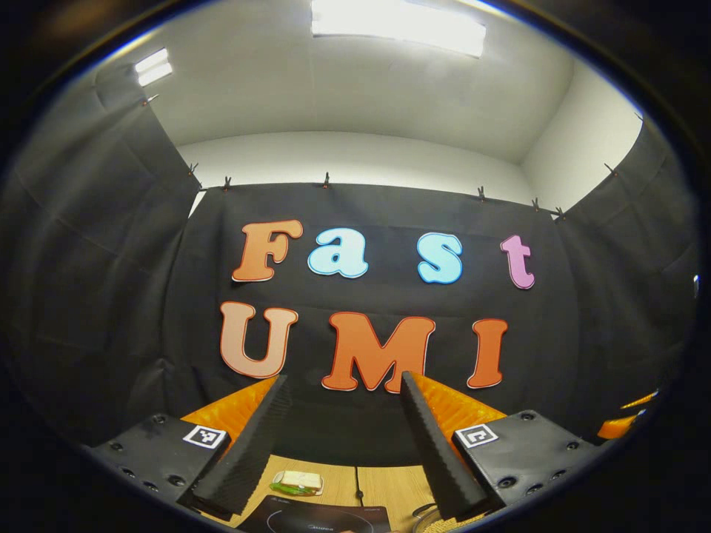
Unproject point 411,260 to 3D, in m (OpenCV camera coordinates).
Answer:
(0.212, -0.027, 0.879)

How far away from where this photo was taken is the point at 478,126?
1.911 m

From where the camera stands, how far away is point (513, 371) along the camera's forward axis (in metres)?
0.663

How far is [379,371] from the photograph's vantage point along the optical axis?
702 millimetres

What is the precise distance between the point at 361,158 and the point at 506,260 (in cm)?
190.2

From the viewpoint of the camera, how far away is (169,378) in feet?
2.008

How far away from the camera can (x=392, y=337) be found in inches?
29.14

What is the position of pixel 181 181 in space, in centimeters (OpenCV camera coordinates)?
(-94.3, -53.8, 96.3)

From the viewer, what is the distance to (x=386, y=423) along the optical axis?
0.623 meters

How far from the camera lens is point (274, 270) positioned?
0.877 meters

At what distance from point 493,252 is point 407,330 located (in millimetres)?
518

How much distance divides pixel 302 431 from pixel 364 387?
0.991ft

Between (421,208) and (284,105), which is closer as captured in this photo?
(421,208)

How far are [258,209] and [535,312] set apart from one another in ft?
4.443

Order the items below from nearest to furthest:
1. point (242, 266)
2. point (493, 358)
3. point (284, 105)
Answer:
point (493, 358) → point (242, 266) → point (284, 105)

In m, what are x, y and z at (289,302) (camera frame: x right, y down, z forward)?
(-0.231, 0.145, 0.806)

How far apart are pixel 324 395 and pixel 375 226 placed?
30.35 inches

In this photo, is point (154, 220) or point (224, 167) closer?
point (154, 220)

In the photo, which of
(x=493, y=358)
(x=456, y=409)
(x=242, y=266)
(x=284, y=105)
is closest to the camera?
(x=456, y=409)

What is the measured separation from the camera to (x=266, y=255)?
909 mm

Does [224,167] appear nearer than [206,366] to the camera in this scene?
No

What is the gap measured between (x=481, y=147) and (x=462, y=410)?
3136 mm

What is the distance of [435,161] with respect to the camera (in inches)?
87.38
